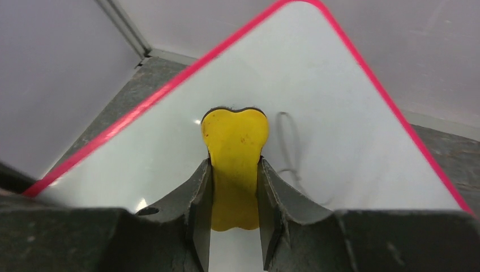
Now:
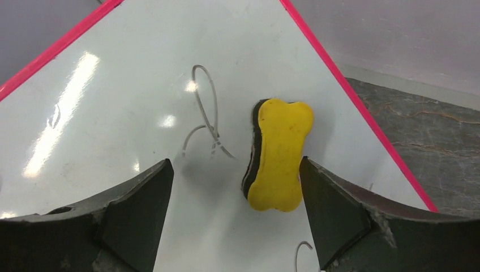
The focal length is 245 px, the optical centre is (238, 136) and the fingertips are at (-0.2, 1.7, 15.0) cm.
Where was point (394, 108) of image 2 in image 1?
[432, 147]
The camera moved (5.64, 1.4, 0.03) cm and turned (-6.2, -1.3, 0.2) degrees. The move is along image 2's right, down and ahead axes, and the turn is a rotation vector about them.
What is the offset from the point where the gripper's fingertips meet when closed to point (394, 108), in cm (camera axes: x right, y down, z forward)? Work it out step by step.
Match in image 1: (432, 147)
Lens distortion: small
With the camera's turn undone = (432, 147) rotated by (6.2, 1.3, -0.2) degrees = (441, 120)
Parallax in x = 441 - 394 = 47 px
Pixels from centre = 441 - 238 = 203 px
Depth = (focal length * move right - pixels from centre * move ahead) / parallax = (245 * 5.64 - 203 * 0.03) / 47 = (1381.8 - 6.09) / 47 = 1375.71 / 47 = 29.3 cm
Right of the camera = (x - centre x) * depth / focal length = (394 - 238) * 29.3 / 245 = 18.7 cm
Down from the camera = (y - centre y) * depth / focal length = (108 - 136) * 29.3 / 245 = -3.3 cm
From the fingertips = (right, down, depth) - fingertips = (18.7, -3.3, 29.3) - (-0.2, 1.7, 15.0) = (18.9, -5.0, 14.3) cm
Between the fingers? no
